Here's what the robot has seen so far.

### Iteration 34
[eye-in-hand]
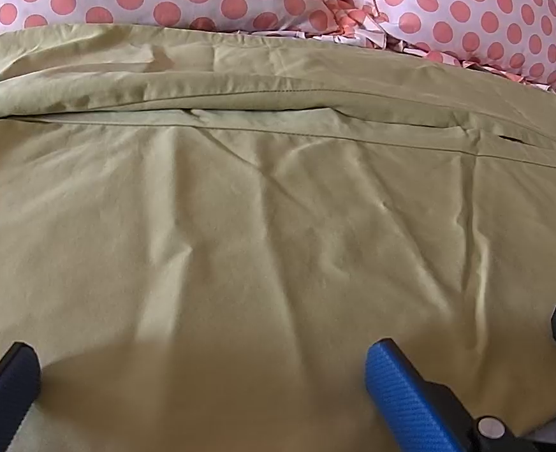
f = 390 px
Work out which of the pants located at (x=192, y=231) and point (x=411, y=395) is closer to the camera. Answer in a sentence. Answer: The pants located at (x=192, y=231) and point (x=411, y=395) differ in depth, and the closer of them is point (x=411, y=395).

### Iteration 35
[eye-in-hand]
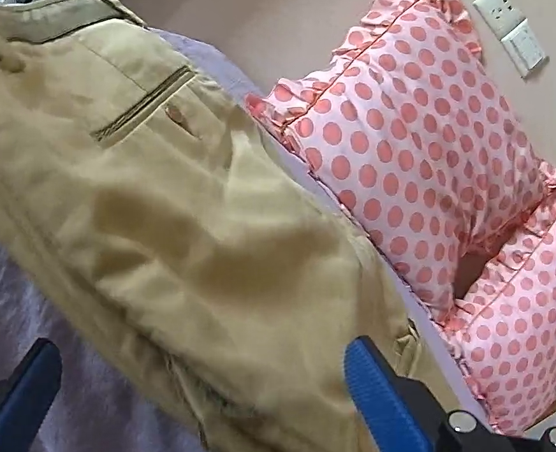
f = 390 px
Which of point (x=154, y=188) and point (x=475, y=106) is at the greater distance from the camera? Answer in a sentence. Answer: Of the pair point (x=154, y=188) and point (x=475, y=106), the one farther out is point (x=475, y=106).
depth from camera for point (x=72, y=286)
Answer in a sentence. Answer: By my estimate, point (x=72, y=286) is 0.097 m from the camera.
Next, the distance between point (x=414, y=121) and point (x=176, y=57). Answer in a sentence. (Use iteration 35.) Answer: Going straight from point (x=414, y=121) to point (x=176, y=57) covers 0.420 m.
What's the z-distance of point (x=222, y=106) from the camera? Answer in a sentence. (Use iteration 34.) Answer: Point (x=222, y=106) sits 0.230 m from the camera.
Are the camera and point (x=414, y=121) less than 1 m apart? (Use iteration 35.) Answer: Yes
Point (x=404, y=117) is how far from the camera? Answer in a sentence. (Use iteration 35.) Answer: The camera depth at point (x=404, y=117) is 0.546 m.
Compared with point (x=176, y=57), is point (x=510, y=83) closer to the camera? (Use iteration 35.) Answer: No
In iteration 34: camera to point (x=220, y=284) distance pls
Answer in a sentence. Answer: The distance between the lens and point (x=220, y=284) is 0.130 m.
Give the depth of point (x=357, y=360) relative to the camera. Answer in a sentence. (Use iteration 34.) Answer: The z-distance from the camera to point (x=357, y=360) is 0.116 m.
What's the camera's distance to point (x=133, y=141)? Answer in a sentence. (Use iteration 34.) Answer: Point (x=133, y=141) appears at a camera distance of 0.193 m.
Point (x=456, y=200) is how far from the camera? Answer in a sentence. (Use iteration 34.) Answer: By my estimate, point (x=456, y=200) is 0.192 m from the camera.
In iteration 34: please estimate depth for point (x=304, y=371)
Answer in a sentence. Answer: The camera is separated from point (x=304, y=371) by 0.110 m.
